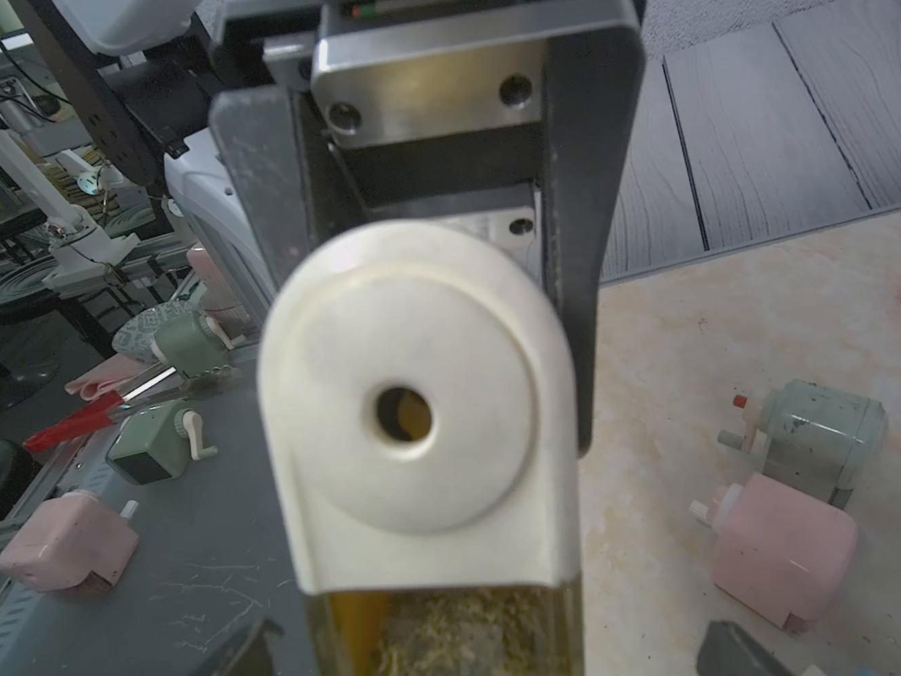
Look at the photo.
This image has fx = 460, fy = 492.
* **jaw tip to the pink sharpener at x=784, y=548 distance:** 248 millimeters.
